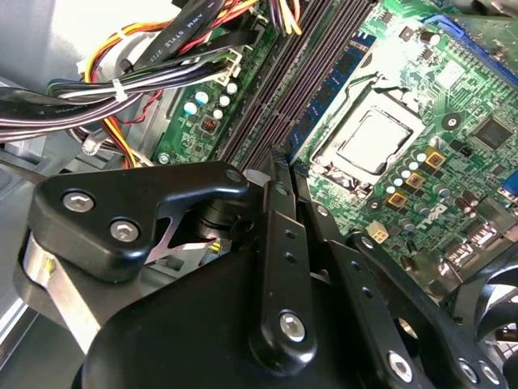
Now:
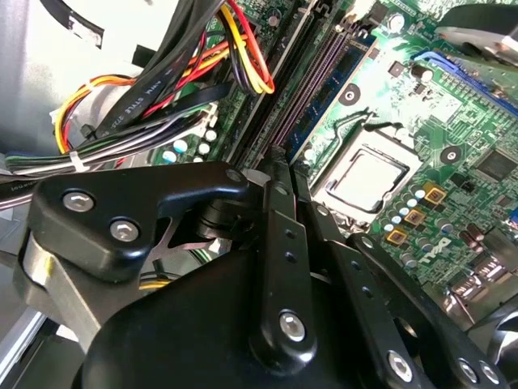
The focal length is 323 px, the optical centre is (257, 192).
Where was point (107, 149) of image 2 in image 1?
[145, 80]
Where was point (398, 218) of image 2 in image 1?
[400, 180]
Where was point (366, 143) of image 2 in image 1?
[374, 105]
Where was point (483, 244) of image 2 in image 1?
[476, 211]
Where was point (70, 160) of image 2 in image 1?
[112, 86]
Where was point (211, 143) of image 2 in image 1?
[231, 96]
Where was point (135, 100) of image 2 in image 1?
[176, 34]
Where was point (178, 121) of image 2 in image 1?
[207, 64]
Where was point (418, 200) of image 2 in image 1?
[419, 164]
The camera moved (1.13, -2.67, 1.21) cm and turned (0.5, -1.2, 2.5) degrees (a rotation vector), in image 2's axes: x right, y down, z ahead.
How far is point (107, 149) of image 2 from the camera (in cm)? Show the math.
In image 1: (145, 80)
Lens distortion: small
Corrected for the turn = (145, 80) rotated by (-0.5, 1.2, -2.5) degrees = (148, 89)
Shift in y = 89 - 149 = -60 px
Pixels from centre = 89 - 192 = -103 px
Depth = (focal length * move down - pixels from centre * move ahead) / shift = (323 * (-2.67) - (-103) * 1.21) / (-60) = (-862.41 - (-124.63)) / (-60) = -737.78 / (-60) = 12.3 cm
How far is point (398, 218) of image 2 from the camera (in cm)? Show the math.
In image 1: (400, 180)
Lens distortion: small
Corrected for the turn = (400, 180) rotated by (-0.5, 1.2, -2.5) degrees = (408, 176)
Shift in y = 176 - 218 = -42 px
Pixels from centre = 176 - 192 = -16 px
Depth = (focal length * move down - pixels from centre * move ahead) / shift = (323 * (-2.67) - (-16) * 1.21) / (-42) = (-862.41 - (-19.36)) / (-42) = -843.05 / (-42) = 20.1 cm
